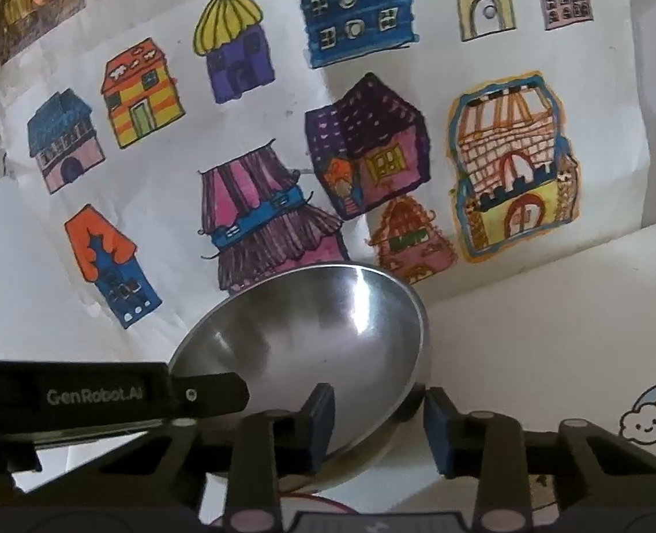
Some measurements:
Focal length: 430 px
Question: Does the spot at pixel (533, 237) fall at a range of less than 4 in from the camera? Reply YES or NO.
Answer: NO.

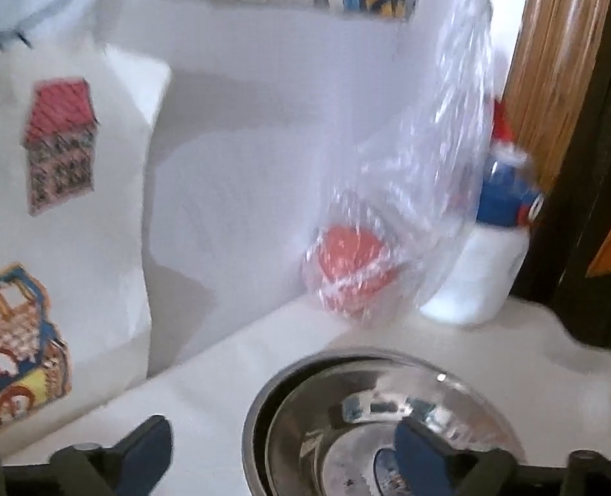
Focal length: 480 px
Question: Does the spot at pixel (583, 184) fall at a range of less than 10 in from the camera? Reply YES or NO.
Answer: NO.

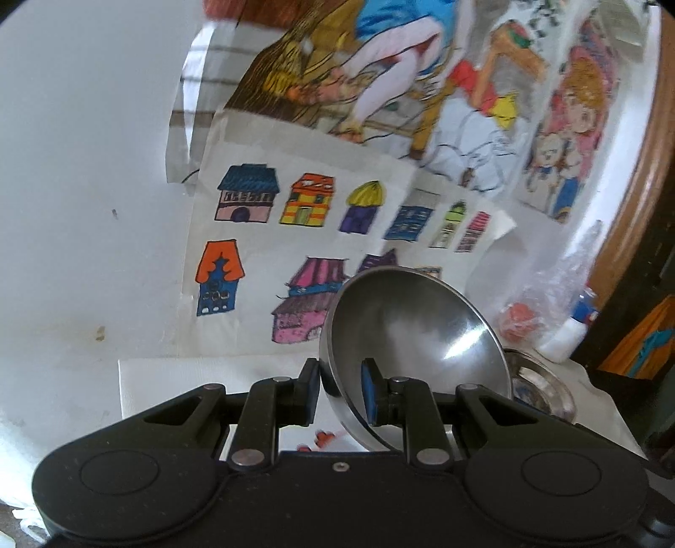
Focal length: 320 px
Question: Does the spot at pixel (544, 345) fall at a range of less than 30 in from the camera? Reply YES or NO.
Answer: YES.

